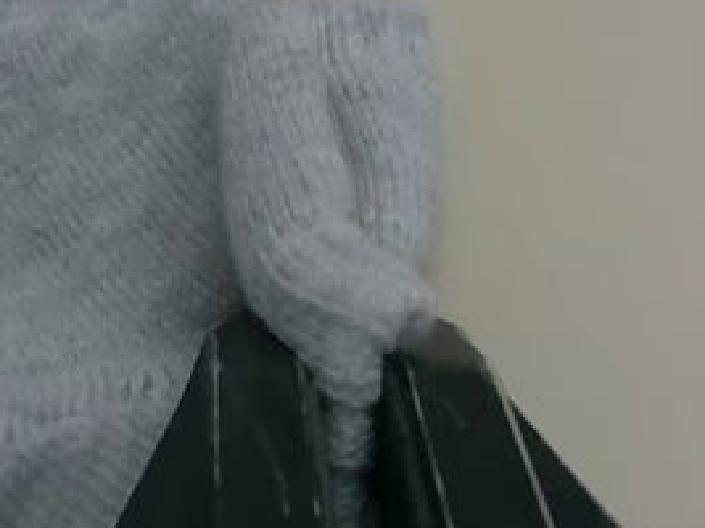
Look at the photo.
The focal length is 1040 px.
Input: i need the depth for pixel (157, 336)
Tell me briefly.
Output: Roughly 0.089 m.
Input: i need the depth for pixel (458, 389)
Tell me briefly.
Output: Roughly 0.074 m.
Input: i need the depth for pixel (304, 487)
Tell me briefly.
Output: Roughly 0.066 m.
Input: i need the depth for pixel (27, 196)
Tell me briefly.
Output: Roughly 0.096 m.
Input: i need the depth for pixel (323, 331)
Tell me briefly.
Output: Roughly 0.077 m.
